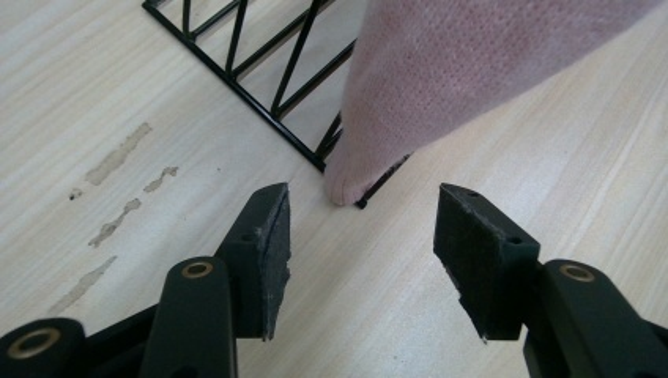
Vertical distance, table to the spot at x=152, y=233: 0 centimetres
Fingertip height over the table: 6 centimetres
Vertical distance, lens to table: 17 centimetres
